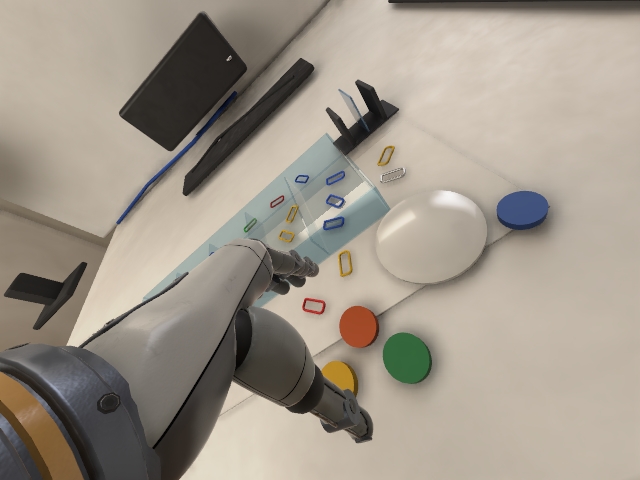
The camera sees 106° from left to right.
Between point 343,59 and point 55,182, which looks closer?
point 343,59

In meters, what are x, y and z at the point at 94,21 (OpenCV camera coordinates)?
(-0.766, -0.742, 0.821)

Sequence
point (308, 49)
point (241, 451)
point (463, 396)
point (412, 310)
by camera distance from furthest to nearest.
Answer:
1. point (308, 49)
2. point (241, 451)
3. point (412, 310)
4. point (463, 396)

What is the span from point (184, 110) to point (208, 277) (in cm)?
95.6

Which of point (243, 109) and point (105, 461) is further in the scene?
point (243, 109)

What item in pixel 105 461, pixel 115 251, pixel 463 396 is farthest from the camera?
pixel 115 251

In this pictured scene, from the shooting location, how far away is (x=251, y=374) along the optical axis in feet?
0.294

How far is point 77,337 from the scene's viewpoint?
0.839 metres

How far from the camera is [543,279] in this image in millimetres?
207

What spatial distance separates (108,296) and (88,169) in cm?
65.3

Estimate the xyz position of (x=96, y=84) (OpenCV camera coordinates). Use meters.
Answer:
(-0.855, -0.595, 0.924)

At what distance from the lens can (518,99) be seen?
0.980 feet

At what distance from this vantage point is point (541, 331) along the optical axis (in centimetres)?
19.3

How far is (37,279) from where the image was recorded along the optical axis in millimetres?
1089

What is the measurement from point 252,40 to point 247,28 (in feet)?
0.127

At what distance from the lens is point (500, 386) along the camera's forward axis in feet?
0.629

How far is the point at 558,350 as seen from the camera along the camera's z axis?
0.600 ft

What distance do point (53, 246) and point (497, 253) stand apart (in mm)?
2888

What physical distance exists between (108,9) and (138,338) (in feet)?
4.205

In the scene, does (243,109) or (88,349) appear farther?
(243,109)

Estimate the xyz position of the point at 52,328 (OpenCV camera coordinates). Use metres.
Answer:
(-1.819, 0.602, 1.643)

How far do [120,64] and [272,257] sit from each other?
124.3cm

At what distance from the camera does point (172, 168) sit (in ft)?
3.976
